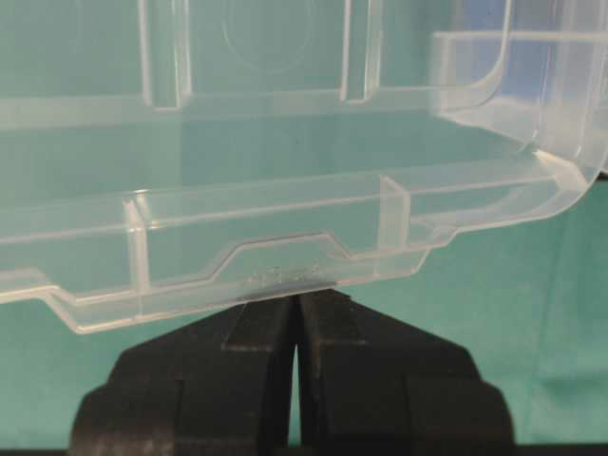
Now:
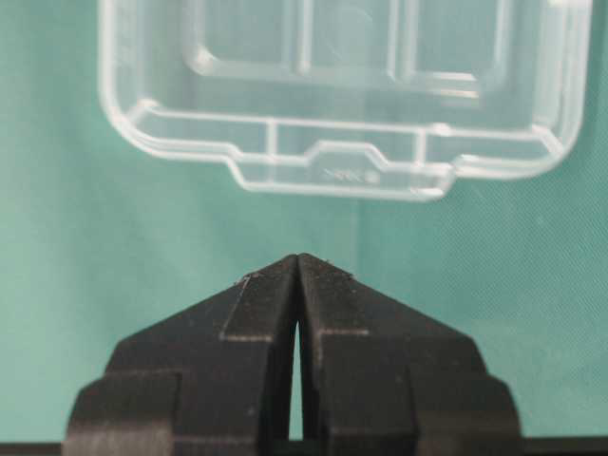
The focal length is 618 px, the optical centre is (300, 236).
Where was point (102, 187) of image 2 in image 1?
out of view
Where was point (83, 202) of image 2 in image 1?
out of view
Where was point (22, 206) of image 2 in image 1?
out of view
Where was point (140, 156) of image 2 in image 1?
out of view
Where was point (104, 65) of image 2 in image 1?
out of view
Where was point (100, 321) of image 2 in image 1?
out of view
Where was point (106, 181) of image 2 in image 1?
out of view
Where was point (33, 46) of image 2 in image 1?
out of view
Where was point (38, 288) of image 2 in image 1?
out of view
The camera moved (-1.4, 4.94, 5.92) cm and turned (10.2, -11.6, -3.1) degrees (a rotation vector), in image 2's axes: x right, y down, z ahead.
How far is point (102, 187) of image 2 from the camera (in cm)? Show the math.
Match in image 1: out of view, so can't triangulate
Estimated depth ≈ 26.4 cm
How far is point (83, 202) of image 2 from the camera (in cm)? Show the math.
Match in image 1: out of view, so can't triangulate
Estimated depth ≈ 26.5 cm
